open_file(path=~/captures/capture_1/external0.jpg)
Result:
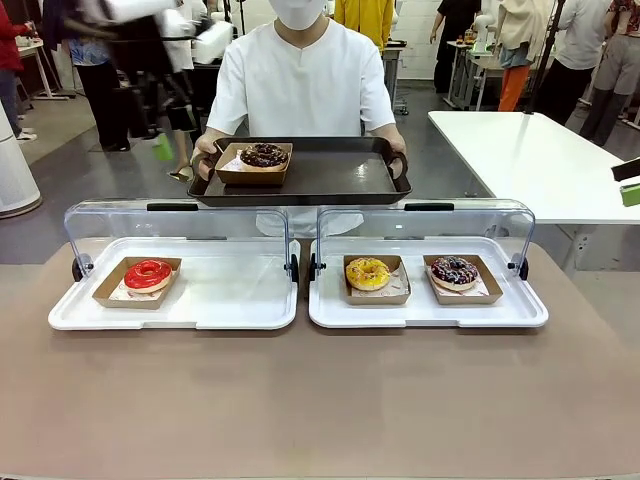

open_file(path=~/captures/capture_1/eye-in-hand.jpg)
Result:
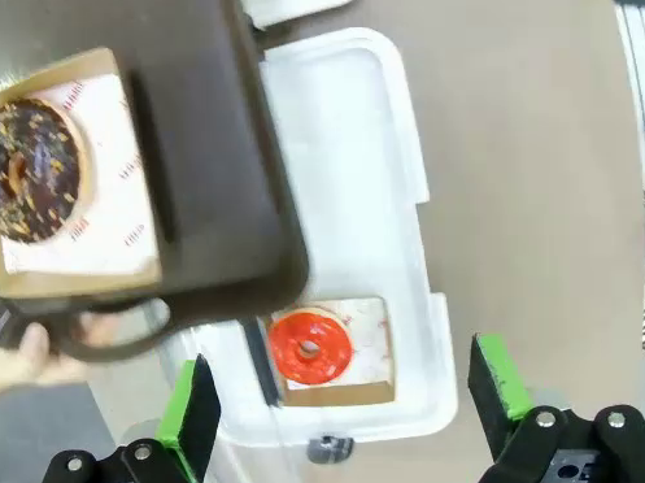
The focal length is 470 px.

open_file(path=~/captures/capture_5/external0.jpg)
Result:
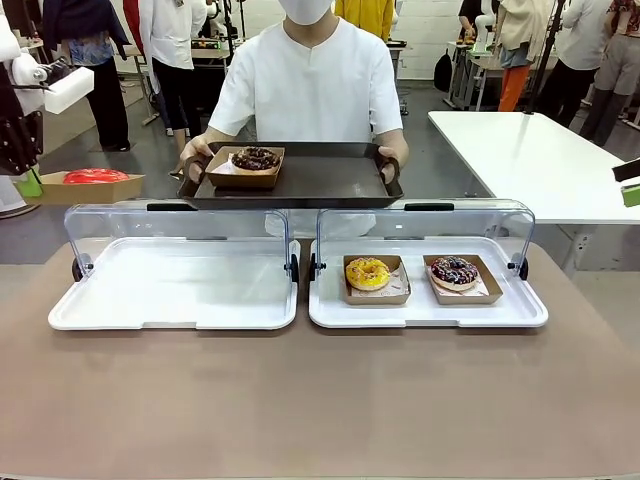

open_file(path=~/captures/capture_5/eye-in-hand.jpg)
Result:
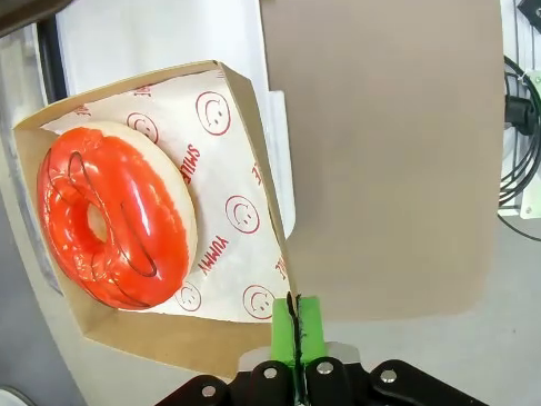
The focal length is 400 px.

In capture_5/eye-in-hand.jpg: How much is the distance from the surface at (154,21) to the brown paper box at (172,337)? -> Roughly 32.7 centimeters.
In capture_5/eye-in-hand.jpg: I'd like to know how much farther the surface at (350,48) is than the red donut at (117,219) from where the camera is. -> About 25.1 centimeters further away.
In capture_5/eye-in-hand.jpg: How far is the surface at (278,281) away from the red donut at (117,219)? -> Best guess: 7.4 centimeters.
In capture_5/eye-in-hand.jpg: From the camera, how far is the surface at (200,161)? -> Close to 16.4 centimeters.
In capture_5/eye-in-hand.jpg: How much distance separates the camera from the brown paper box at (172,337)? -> 20.5 centimeters, roughly.
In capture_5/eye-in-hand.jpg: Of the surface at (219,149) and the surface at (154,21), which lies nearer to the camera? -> Looks like the surface at (219,149).
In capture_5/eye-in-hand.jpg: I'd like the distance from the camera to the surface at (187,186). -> Approximately 17.1 centimeters.
